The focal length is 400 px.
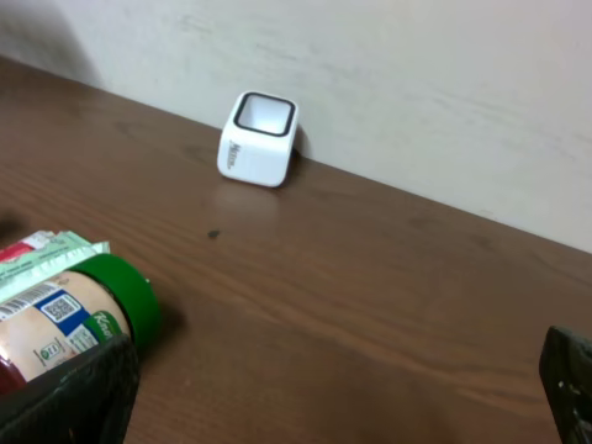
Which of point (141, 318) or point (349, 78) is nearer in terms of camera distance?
point (141, 318)

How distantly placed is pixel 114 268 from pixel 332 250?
0.224 metres

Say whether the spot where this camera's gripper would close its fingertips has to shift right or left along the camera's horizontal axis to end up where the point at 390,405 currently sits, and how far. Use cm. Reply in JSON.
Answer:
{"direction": "right", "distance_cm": 5.9}

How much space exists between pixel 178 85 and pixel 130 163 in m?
0.194

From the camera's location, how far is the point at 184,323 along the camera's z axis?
30.9cm

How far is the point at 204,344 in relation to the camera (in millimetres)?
296

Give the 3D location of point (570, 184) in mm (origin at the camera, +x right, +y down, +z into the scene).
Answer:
(376, -52, 514)

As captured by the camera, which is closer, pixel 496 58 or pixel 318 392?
pixel 318 392

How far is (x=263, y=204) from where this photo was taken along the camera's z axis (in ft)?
1.569

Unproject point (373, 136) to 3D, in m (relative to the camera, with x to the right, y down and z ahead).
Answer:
(0.112, -0.124, 0.570)

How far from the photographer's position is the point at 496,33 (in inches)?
18.32

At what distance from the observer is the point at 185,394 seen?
0.857 ft

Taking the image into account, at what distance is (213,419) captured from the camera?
250mm

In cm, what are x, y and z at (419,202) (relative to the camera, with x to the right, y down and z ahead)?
(18.0, -2.8, 56.7)

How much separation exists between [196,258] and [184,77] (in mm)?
361

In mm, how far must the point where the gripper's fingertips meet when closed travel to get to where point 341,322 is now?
250

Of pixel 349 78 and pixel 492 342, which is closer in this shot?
pixel 492 342

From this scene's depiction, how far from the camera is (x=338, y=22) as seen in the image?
51.7cm

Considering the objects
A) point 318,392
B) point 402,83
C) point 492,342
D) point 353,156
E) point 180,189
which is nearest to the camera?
point 318,392

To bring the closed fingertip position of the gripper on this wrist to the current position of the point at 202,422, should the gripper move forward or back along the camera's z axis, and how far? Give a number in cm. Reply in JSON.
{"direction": "forward", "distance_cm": 15.3}

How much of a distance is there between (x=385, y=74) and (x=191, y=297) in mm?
383

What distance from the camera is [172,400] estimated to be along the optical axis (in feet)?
0.842

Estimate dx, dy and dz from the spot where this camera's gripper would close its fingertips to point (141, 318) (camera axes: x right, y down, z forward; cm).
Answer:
(-10.2, 2.5, 15.9)

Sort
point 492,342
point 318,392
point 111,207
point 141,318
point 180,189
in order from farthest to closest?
point 180,189 > point 111,207 > point 492,342 > point 318,392 > point 141,318

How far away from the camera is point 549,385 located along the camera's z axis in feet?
0.285

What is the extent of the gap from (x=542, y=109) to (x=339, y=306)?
0.378 metres

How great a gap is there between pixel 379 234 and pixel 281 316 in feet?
0.611
